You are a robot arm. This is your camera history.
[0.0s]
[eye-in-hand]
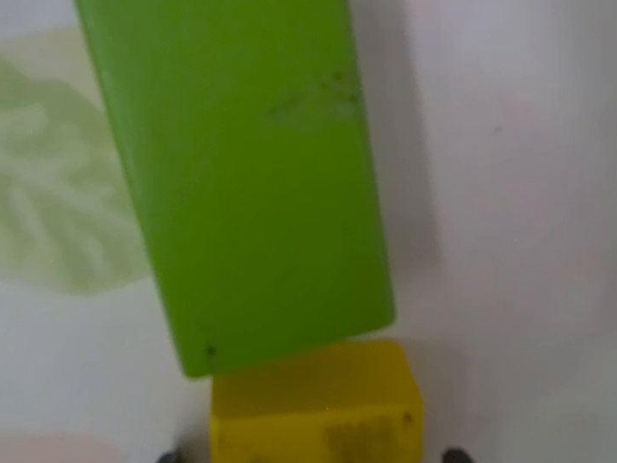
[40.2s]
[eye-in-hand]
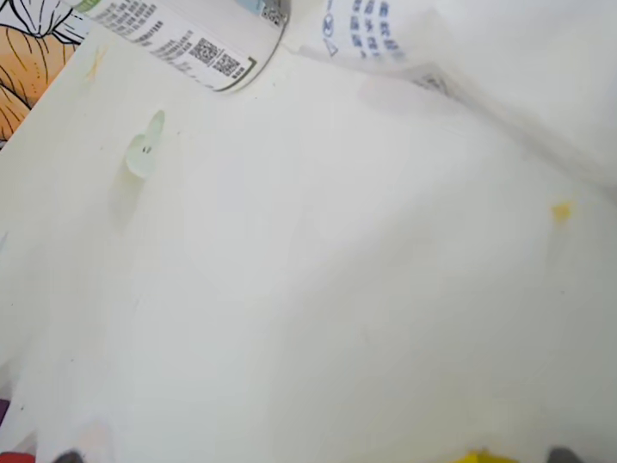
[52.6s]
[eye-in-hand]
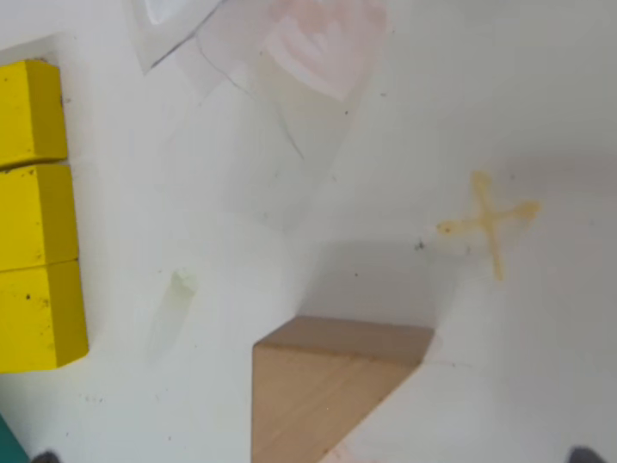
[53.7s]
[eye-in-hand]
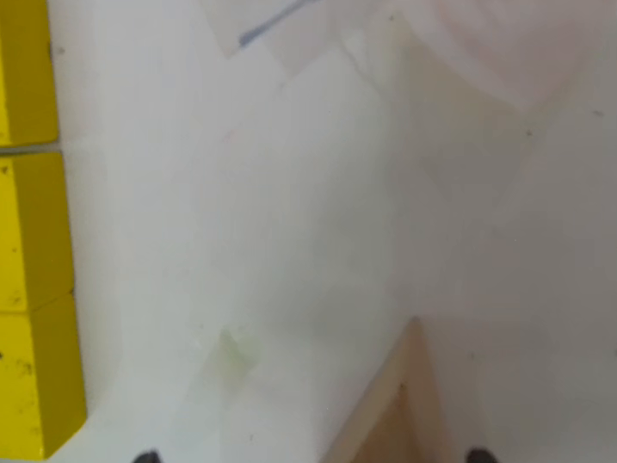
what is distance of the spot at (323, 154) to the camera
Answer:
115 mm
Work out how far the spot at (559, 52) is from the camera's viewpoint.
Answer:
100 mm
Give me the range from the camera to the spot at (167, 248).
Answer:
128 mm
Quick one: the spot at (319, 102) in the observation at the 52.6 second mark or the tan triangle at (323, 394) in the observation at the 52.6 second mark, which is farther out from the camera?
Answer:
The spot at (319, 102) in the observation at the 52.6 second mark
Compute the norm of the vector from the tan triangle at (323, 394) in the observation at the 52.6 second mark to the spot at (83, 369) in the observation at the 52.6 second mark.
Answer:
99 mm
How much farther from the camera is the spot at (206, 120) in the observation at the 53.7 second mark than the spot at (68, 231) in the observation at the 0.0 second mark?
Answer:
32 mm
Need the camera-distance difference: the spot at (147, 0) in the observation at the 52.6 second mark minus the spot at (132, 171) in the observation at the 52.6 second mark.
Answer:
-31 mm
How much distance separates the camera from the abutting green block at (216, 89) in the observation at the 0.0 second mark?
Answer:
70 mm
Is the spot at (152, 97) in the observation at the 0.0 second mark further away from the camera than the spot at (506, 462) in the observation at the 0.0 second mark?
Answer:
No
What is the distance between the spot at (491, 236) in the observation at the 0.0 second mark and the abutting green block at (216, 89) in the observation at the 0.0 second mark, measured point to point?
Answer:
53 mm
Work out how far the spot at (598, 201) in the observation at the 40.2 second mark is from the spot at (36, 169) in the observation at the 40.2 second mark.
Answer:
370 mm
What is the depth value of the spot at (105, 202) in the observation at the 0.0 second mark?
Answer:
86 mm
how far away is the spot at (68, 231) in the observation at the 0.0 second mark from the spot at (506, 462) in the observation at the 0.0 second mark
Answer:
89 mm
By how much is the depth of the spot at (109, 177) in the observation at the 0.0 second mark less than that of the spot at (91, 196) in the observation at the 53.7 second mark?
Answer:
45 mm
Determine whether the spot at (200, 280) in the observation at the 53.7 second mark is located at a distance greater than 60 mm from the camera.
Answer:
Yes
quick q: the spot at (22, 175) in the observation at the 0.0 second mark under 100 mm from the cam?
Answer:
Yes
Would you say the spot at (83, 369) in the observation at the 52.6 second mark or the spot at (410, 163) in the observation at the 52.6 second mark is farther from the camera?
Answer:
The spot at (83, 369) in the observation at the 52.6 second mark
